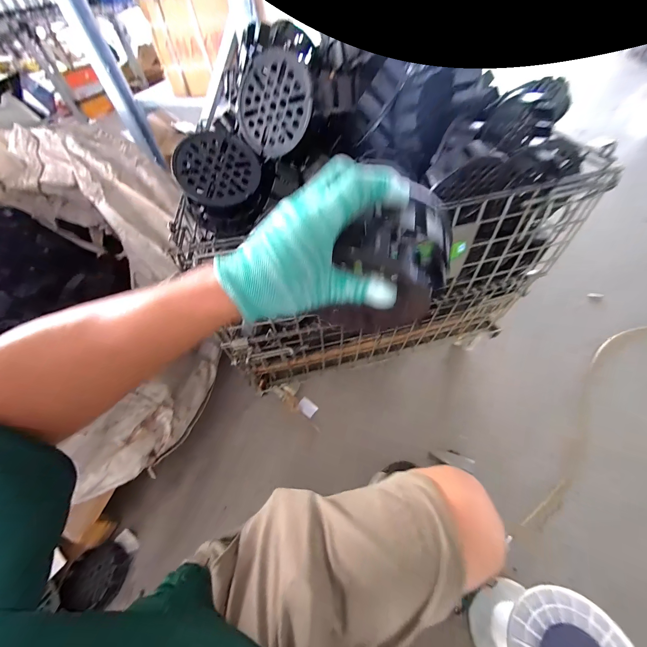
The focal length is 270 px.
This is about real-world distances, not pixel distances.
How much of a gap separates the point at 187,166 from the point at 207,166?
0.106 ft

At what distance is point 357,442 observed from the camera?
0.834 meters

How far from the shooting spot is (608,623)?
0.443m

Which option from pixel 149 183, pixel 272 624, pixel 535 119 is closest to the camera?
pixel 272 624

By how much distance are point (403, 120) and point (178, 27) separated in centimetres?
89.2

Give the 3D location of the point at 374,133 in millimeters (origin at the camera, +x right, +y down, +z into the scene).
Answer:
(85, -314, 454)

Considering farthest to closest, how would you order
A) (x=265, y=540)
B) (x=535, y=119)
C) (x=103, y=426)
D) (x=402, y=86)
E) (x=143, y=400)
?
(x=143, y=400) > (x=103, y=426) > (x=535, y=119) > (x=402, y=86) > (x=265, y=540)

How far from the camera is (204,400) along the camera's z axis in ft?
2.692

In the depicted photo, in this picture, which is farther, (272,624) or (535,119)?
(535,119)

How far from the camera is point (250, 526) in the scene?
38.8cm

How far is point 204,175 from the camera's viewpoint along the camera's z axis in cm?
44.1

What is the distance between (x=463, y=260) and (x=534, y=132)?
242 mm

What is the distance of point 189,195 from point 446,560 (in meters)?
0.586

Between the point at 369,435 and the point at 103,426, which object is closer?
the point at 103,426

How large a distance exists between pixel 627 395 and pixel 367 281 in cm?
109.6

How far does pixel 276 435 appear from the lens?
842 millimetres

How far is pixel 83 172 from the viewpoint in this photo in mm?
774

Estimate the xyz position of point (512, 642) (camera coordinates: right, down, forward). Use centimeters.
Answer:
(30.2, 50.8, 43.8)

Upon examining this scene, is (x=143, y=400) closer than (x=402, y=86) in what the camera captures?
No

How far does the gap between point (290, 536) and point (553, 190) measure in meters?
0.661

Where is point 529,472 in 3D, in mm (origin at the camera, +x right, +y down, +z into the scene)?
(561, 406, 746)

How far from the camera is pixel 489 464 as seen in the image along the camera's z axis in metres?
0.775

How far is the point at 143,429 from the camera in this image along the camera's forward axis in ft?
2.173
